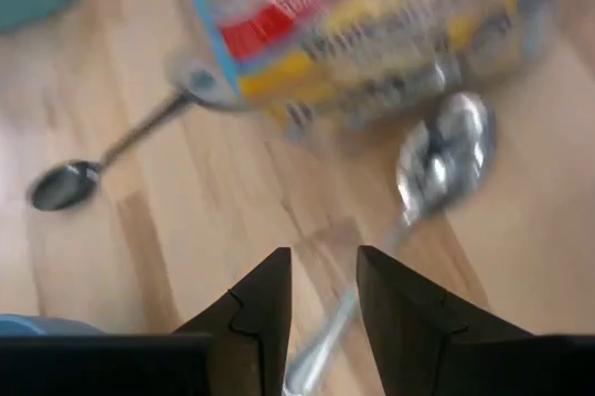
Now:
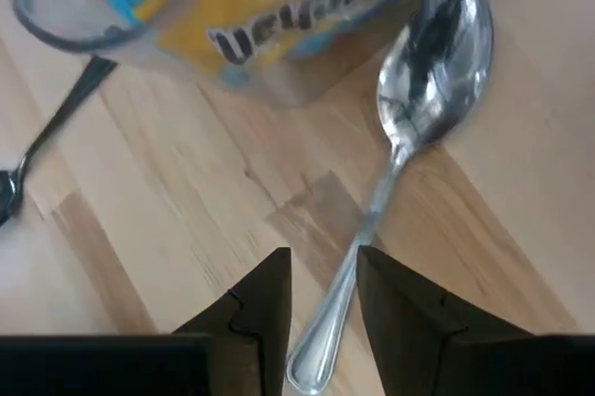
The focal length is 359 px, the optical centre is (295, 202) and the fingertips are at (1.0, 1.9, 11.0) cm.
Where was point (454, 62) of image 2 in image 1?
[458, 154]
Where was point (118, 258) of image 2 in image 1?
[162, 252]
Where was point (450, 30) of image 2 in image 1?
[458, 131]
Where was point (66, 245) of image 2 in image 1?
[121, 233]
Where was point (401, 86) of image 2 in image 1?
[418, 163]
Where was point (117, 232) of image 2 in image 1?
[166, 231]
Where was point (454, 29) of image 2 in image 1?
[461, 130]
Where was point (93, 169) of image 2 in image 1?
[160, 177]
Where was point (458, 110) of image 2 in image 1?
[459, 189]
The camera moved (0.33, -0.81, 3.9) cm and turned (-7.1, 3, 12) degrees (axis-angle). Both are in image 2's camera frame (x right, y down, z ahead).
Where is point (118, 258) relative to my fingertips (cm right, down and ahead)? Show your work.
Same point in image 1: (162, 252)
Lens distortion: small
Without the rotation = (162, 252) rotated by (7.1, -3, -12) degrees = (151, 237)
Parallax in x = 151 − 118 = 33 px
Pixels from centre = 151 − 295 = -144 px
Depth = (focal length × move right − pixels from centre × move ahead) ÷ parallax = (359 × 0.33 − (-144) × 3.9) ÷ 33 = (118.47 − (-561.6)) ÷ 33 = 680.07 ÷ 33 = 20.6 cm
Right of the camera ≈ -10.3 cm
Down from the camera ≈ 3.3 cm
From the fingertips = (right, down, depth) − fingertips = (-10.3, 3.3, 20.6) − (1.0, 1.9, 11.0) = (-11.3, 1.4, 9.6) cm
Would the fingertips close on that exact spot? no
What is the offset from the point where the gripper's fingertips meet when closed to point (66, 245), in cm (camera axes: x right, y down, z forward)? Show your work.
Same point in image 1: (121, 233)
Lens distortion: small
Without the rotation = (121, 233) rotated by (7.1, -3, -12) degrees = (105, 227)
Parallax in x = 105 − 66 = 39 px
Pixels from centre = 105 − 295 = -190 px
Depth = (focal length × move right − pixels from centre × move ahead) ÷ parallax = (359 × 0.33 − (-190) × 3.9) ÷ 39 = (118.47 − (-741)) ÷ 39 = 859.47 ÷ 39 = 22.0 cm
Right of the camera ≈ -14.2 cm
Down from the camera ≈ 2.7 cm
From the fingertips = (right, down, depth) − fingertips = (-14.2, 2.7, 22.0) − (1.0, 1.9, 11.0) = (-15.2, 0.8, 11.0) cm
Would the fingertips close on that exact spot? no
